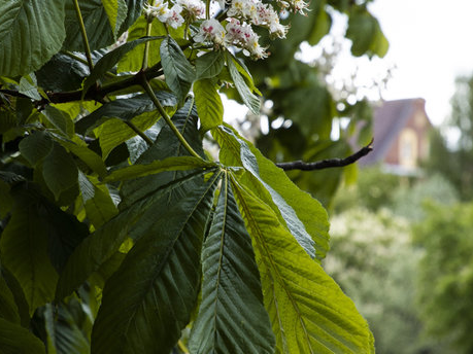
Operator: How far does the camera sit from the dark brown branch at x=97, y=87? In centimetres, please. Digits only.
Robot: 124.4
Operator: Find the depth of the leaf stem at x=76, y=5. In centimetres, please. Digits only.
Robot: 118.0
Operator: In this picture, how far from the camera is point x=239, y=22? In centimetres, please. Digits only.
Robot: 121.2
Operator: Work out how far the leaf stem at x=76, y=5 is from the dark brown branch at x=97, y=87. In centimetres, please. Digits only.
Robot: 9.6
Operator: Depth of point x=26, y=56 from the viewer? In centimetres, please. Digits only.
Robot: 110.3
